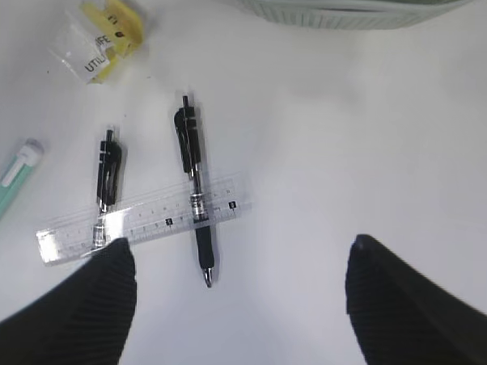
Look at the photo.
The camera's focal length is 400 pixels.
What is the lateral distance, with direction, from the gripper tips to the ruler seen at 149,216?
Looks like 65 mm to the left.
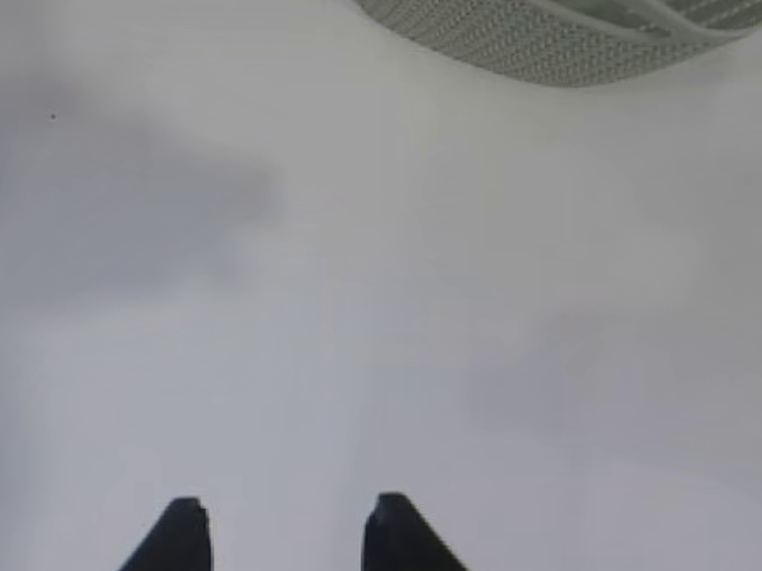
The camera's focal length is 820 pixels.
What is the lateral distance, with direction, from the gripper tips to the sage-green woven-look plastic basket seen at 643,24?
Looks like 119 mm to the right.
